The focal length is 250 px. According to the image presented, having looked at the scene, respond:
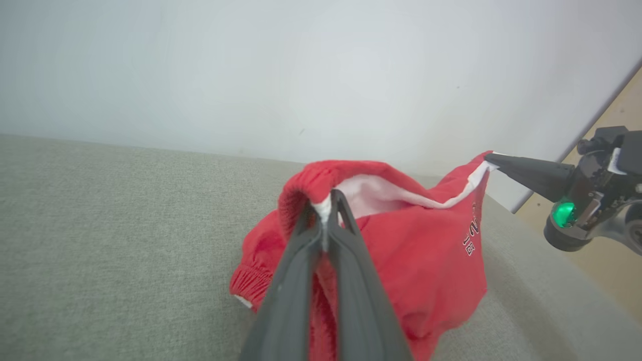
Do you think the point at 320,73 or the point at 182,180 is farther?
the point at 320,73

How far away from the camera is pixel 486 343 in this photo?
227mm

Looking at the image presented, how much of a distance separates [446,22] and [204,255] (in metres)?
0.653

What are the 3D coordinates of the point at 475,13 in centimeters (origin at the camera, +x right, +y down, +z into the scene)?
(34.9, -41.0, 52.9)

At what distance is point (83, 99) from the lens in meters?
0.371

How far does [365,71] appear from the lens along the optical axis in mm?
522

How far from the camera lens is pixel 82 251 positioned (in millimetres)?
165

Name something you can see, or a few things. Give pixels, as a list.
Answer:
- garment [417,250]

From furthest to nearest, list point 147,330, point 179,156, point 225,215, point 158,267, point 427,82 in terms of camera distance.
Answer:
1. point 427,82
2. point 179,156
3. point 225,215
4. point 158,267
5. point 147,330

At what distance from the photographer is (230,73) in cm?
43.3

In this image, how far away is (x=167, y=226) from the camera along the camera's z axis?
0.208m

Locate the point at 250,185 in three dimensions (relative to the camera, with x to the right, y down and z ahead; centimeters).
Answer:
(-9.0, -0.9, 30.4)

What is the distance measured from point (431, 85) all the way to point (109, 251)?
685 millimetres

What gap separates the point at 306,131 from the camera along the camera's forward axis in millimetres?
556

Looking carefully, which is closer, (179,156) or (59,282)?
(59,282)

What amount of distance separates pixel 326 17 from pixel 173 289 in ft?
1.591

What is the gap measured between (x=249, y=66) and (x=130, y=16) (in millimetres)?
183

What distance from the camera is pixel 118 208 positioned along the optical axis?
0.677 feet
